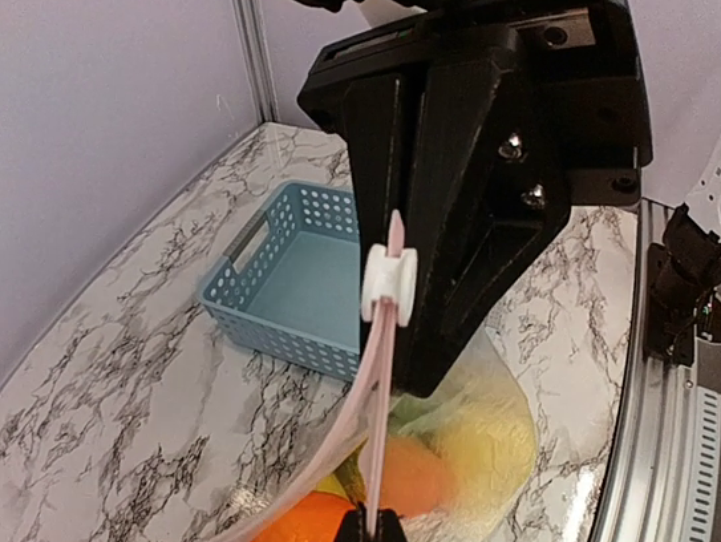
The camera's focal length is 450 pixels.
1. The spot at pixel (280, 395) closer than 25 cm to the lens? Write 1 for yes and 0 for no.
0
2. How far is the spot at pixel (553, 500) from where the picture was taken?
The spot at pixel (553, 500) sits about 35.2 cm away.
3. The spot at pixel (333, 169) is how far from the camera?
Depth: 72.1 cm.
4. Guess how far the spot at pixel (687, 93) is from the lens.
49.2 cm.
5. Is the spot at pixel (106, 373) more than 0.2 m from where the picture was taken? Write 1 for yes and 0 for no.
1
